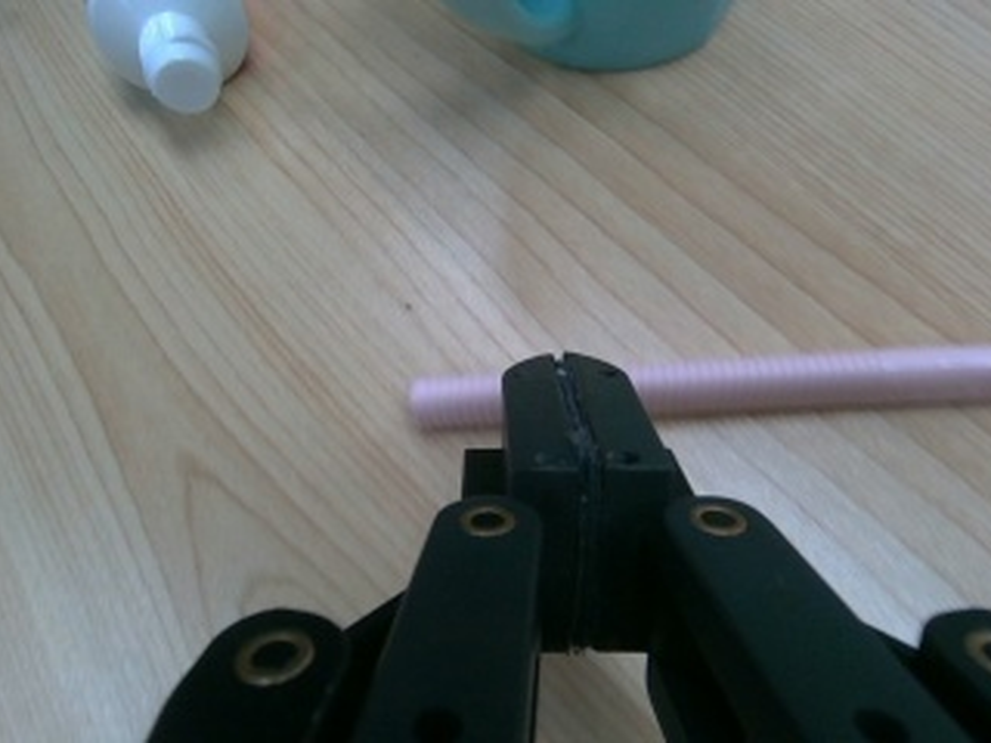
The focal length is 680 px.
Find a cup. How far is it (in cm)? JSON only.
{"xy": [589, 35], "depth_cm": 16.1}
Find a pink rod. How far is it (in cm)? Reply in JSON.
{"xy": [942, 376], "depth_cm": 12.8}
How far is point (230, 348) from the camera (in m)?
0.152
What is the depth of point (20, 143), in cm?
19.0
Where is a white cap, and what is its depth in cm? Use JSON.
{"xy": [181, 57], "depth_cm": 15.6}
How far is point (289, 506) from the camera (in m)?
0.135
